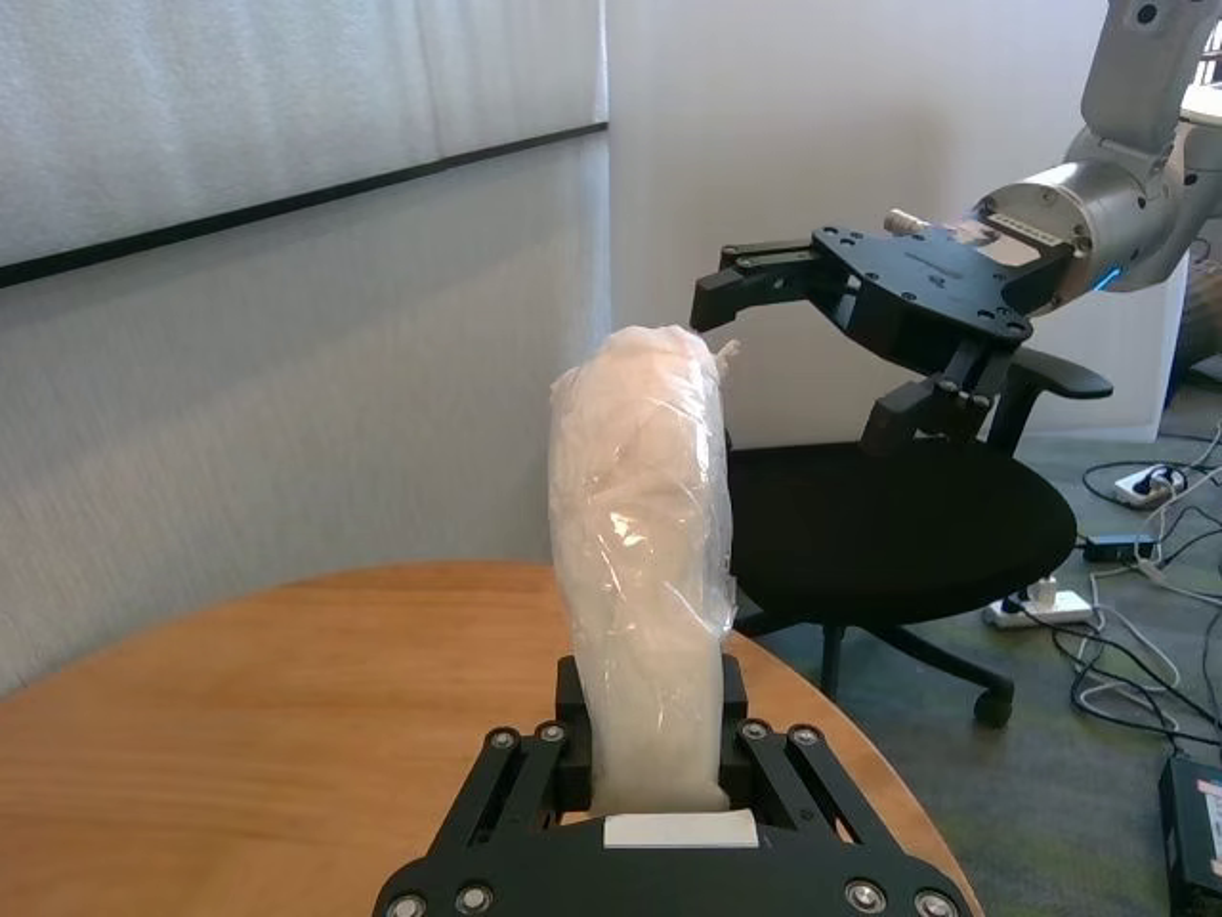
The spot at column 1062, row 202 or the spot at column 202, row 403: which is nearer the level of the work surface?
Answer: spot at column 202, row 403
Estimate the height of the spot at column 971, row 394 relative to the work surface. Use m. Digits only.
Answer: 0.218
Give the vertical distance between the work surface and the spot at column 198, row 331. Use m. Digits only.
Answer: 0.167
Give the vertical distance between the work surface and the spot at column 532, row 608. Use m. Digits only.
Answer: 0.000
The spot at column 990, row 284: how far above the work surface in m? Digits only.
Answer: 0.234
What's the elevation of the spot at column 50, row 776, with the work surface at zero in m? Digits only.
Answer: 0.000
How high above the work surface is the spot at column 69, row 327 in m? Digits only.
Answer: 0.201
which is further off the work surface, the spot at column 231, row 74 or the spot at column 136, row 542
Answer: spot at column 231, row 74
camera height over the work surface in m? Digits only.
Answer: 0.315
